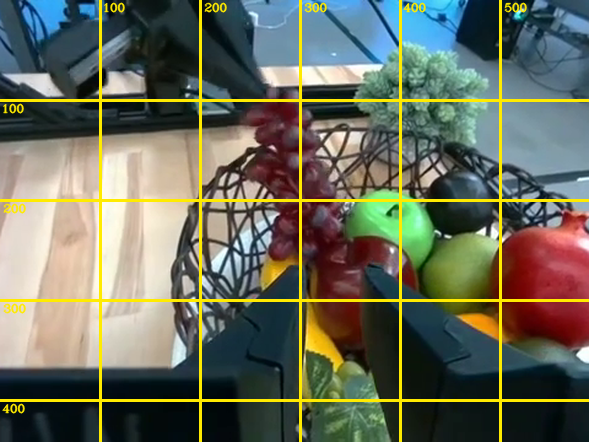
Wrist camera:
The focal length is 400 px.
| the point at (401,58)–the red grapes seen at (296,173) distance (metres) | 0.27 |
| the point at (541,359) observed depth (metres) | 0.21 |
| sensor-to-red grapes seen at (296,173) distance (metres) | 0.27 |
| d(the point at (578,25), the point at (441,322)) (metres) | 3.87 |
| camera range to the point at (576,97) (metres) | 2.67 |
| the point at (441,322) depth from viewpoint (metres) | 0.07 |
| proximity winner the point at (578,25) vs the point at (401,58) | point at (401,58) |
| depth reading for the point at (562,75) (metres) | 2.90 |
